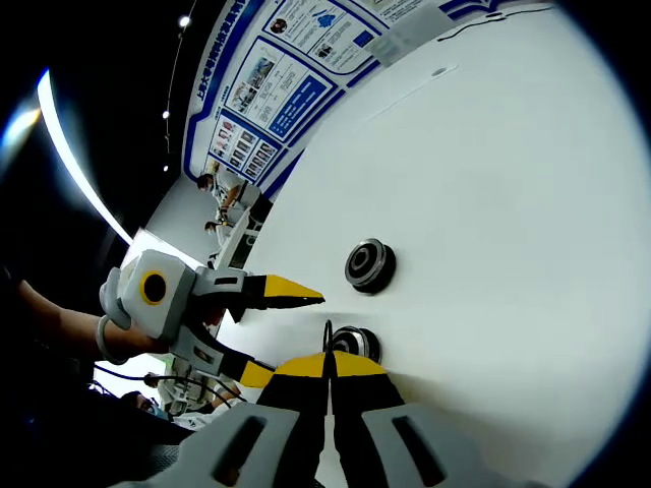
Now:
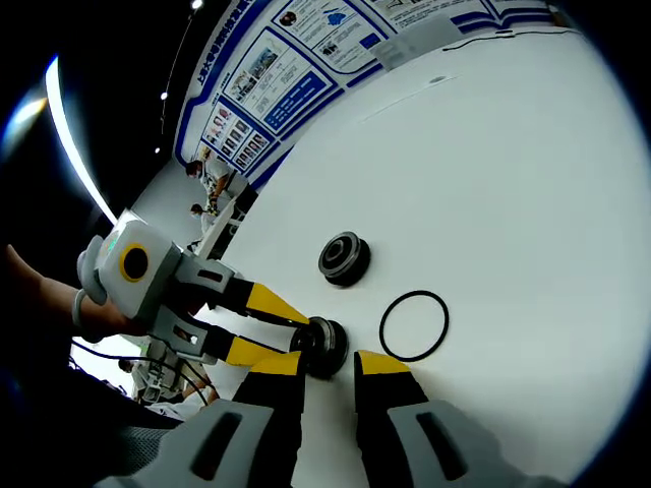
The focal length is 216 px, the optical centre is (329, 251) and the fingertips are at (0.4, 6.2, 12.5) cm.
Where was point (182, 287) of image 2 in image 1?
[200, 299]
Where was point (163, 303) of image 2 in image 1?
[183, 324]
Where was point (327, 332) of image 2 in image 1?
[360, 341]
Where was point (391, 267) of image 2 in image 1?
[418, 271]
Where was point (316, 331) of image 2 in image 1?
[349, 341]
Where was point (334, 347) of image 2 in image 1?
[368, 354]
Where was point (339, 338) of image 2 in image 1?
[372, 345]
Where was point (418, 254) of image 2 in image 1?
[444, 256]
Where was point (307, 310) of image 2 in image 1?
[338, 321]
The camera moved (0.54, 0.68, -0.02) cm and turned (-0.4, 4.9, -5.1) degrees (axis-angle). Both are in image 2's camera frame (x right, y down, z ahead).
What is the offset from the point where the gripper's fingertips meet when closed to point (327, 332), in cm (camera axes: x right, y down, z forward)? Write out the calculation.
Match in image 1: (360, 341)
Lens distortion: small
Without the rotation = (360, 341) rotated by (0.4, -4.9, 5.1) degrees = (333, 340)
Shift in y = 340 - 332 = 8 px, too small to triangulate
Depth ≈ 13.3 cm
Right of the camera ≈ -0.2 cm
Down from the camera ≈ 5.3 cm
Offset = (right, down, depth) - fingertips = (-0.2, 5.3, 13.3) - (0.4, 6.2, 12.5) = (-0.6, -0.9, 0.8) cm
Between the fingers? maybe
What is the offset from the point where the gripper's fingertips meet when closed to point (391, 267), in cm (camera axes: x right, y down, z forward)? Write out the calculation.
Match in image 1: (418, 271)
Lens distortion: small
Without the rotation = (418, 271) rotated by (0.4, -4.9, 5.1) degrees = (395, 276)
Shift in y = 276 - 267 = 9 px, too small to triangulate
Depth ≈ 15.0 cm
Right of the camera = (x - centre x) * depth / focal length = (391 - 329) * 15.0 / 216 = 4.3 cm
Down from the camera = (y - centre y) * depth / focal length = (267 - 251) * 15.0 / 216 = 1.1 cm
Offset = (right, down, depth) - fingertips = (4.3, 1.1, 15.0) - (0.4, 6.2, 12.5) = (3.9, -5.1, 2.5) cm
Between the fingers? no
